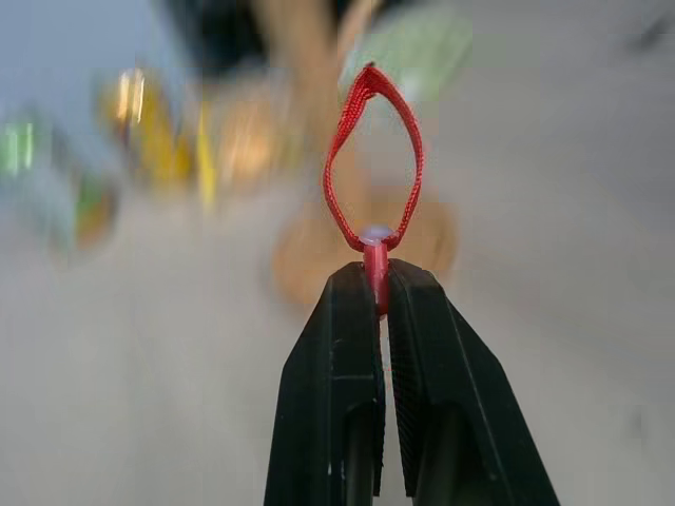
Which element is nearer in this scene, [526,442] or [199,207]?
[526,442]

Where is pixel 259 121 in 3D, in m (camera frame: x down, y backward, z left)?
(-0.136, -0.426, 0.079)

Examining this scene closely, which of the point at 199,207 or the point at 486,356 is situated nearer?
the point at 486,356

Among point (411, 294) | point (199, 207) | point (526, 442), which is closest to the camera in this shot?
point (526, 442)

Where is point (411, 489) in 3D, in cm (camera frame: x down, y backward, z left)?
(4.0, -7.1, -1.3)

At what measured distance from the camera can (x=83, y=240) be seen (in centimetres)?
42.7

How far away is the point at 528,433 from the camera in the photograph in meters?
0.06

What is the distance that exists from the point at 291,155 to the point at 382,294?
0.33m

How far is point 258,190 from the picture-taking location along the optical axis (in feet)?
1.32

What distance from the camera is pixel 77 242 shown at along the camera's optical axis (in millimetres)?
428

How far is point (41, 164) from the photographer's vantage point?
0.34 meters

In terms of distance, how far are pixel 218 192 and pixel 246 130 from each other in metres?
0.07

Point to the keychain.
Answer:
(371,159)

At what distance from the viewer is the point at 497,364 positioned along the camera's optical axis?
6.4cm

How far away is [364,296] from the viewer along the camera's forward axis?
7.5 centimetres

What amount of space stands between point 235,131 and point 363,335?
399 mm

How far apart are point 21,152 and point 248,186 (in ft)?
0.62

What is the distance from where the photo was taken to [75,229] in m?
0.41
